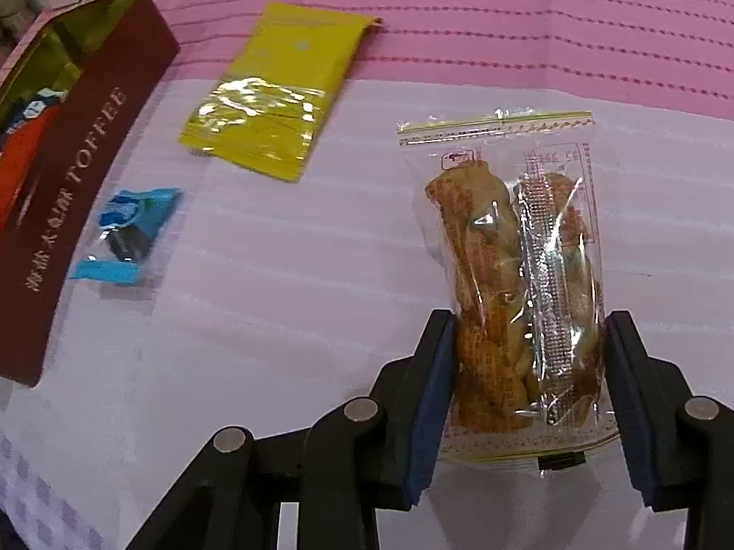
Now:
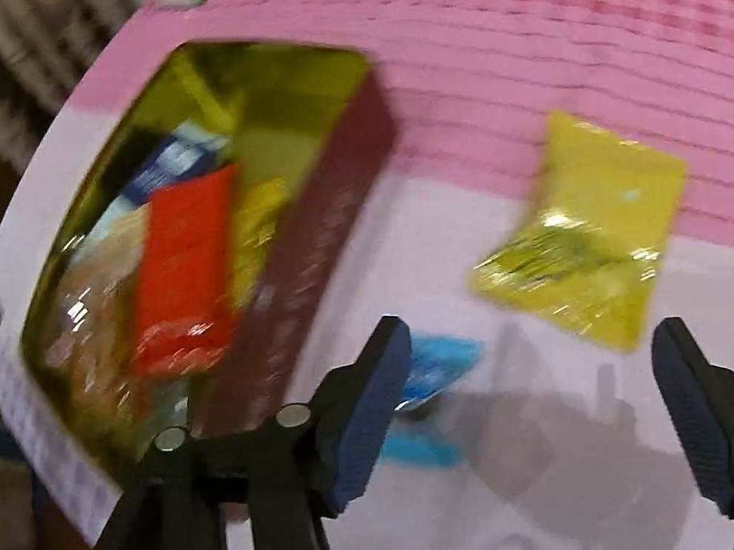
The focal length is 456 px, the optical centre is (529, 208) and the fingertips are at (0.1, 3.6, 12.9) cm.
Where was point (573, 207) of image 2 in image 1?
[251, 66]
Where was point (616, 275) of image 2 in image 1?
[282, 116]
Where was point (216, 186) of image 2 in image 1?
[42, 120]
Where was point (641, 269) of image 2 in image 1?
[305, 108]
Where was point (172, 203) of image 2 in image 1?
[15, 141]
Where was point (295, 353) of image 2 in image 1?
[71, 232]
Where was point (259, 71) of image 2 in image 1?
[93, 29]
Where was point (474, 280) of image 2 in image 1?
[182, 142]
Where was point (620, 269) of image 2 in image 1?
[286, 110]
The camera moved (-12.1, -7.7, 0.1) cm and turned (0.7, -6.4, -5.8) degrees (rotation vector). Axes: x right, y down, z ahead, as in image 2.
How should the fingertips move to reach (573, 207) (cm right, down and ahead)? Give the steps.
Match in image 1: (251, 66)
Lens distortion: too large to triangulate
Estimated depth ≈ 19.1 cm
Right of the camera = (x − centre x) × depth ÷ focal length = (573 − 529) × 19.1 ÷ 456 = 1.8 cm
Down from the camera = (y − centre y) × depth ÷ focal length = (207 − 208) × 19.1 ÷ 456 = 0.0 cm
From the fingertips = (right, down, depth) − fingertips = (1.8, 0.0, 19.1) − (0.1, 3.6, 12.9) = (1.7, -3.6, 6.2) cm
Is that point where the fingertips would close? no
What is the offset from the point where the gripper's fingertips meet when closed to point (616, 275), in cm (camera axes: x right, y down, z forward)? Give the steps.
Match in image 1: (282, 116)
Lens distortion: too large to triangulate
Estimated depth ≈ 18.6 cm
Right of the camera = (x − centre x) × depth ÷ focal length = (616 − 529) × 18.6 ÷ 456 = 3.5 cm
Down from the camera = (y − centre y) × depth ÷ focal length = (275 − 208) × 18.6 ÷ 456 = 2.7 cm
From the fingertips = (right, down, depth) − fingertips = (3.5, 2.7, 18.6) − (0.1, 3.6, 12.9) = (3.4, -0.9, 5.7) cm
Is that point where the fingertips would close? no
